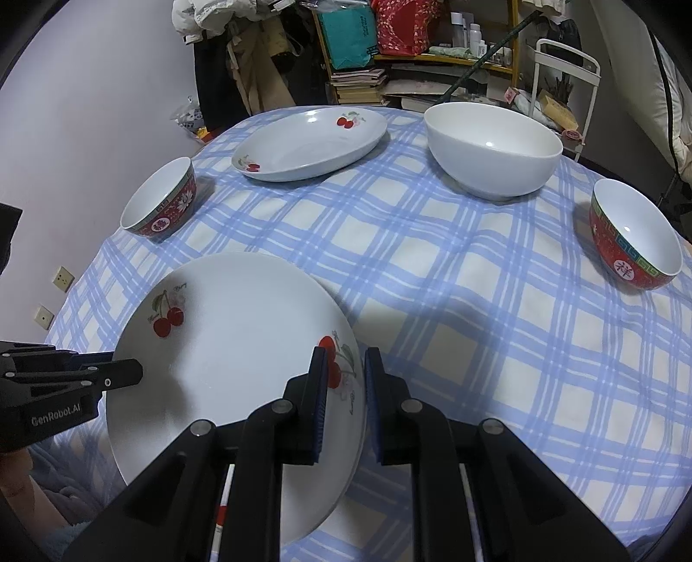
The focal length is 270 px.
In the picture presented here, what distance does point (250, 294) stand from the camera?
161mm

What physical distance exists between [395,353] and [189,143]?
1.297 metres

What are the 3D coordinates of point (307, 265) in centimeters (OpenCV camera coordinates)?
(-2.8, -1.6, 19.7)

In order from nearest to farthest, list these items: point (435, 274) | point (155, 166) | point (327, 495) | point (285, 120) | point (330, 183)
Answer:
point (327, 495) → point (435, 274) → point (330, 183) → point (285, 120) → point (155, 166)

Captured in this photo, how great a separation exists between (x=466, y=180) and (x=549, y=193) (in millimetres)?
104

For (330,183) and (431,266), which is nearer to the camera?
(431,266)

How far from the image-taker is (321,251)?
201mm

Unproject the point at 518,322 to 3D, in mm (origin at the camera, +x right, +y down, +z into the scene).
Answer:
(113, 23, 146)

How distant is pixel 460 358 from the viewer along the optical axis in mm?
142

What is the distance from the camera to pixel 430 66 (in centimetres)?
64.8

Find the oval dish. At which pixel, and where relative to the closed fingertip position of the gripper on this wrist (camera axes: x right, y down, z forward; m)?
[312,145], offset (-0.043, -0.218, 0.176)

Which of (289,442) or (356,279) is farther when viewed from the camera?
(356,279)

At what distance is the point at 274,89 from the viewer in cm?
81.3

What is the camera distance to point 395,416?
7.6 centimetres

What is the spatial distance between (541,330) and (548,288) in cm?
3.4

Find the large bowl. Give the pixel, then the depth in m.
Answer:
[492, 154], 0.152 m

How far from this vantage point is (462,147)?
0.166m

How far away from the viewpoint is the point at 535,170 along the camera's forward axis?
0.496ft

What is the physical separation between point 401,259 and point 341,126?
24.5cm
